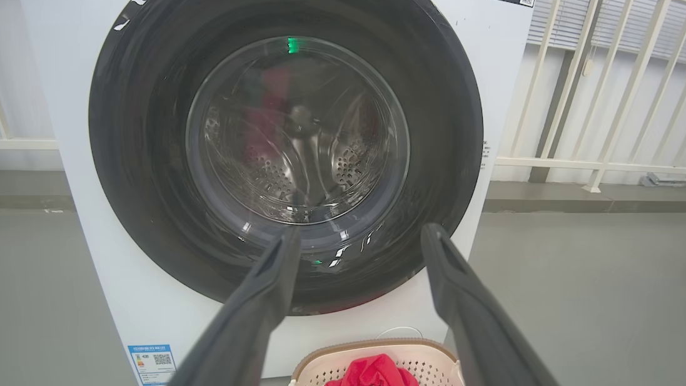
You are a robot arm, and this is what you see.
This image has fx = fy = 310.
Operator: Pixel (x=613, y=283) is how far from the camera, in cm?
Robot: approximately 91.9 cm
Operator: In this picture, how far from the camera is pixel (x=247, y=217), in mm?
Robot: approximately 479 mm
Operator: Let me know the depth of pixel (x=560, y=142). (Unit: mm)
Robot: approximately 1360 mm
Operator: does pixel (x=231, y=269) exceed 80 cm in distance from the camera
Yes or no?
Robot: no
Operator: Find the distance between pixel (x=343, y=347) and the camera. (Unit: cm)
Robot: approximately 51.8 cm
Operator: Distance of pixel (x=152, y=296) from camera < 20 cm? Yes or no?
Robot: no
